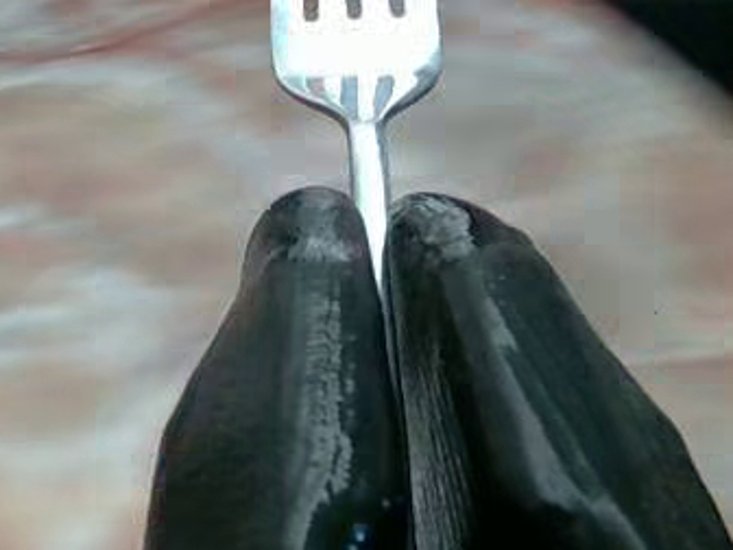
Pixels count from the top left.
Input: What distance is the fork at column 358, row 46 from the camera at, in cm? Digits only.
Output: 12.4
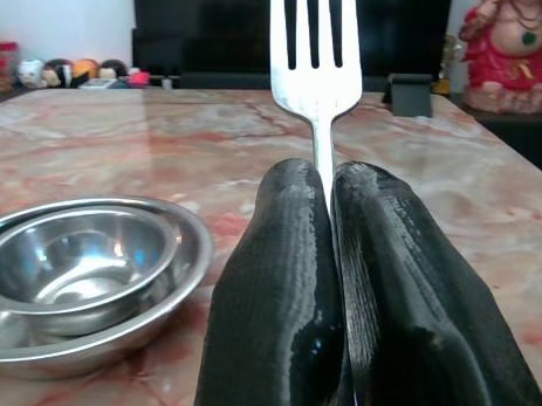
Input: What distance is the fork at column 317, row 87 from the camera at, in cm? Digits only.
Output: 11.9
